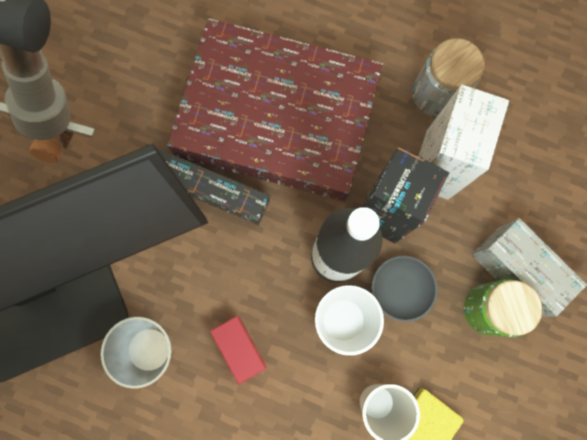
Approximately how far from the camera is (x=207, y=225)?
87.5cm

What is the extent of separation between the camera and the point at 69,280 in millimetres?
765

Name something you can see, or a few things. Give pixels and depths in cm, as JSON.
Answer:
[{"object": "box", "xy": [404, 193], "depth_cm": 69.3}, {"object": "bowl", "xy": [404, 289], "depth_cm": 85.9}, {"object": "block", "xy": [238, 349], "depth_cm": 79.2}]

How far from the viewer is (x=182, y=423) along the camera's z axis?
824 mm

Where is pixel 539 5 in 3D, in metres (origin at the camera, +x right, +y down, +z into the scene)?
(0.404, -0.351, 0.950)

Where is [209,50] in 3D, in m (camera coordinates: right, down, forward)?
(-0.125, -0.253, 0.865)

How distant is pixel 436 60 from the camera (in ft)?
2.64

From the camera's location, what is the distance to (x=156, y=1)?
3.079 ft

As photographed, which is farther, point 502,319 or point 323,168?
point 323,168

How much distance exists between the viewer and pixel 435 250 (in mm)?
875

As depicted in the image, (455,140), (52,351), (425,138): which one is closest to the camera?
(455,140)

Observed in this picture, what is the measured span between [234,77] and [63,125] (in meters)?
0.26

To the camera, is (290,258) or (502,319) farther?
(290,258)

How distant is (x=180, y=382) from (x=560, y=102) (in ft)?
2.39

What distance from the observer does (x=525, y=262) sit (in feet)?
2.61

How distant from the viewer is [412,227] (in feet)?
2.43

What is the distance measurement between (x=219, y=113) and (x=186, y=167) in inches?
3.65

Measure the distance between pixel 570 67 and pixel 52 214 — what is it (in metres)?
0.82
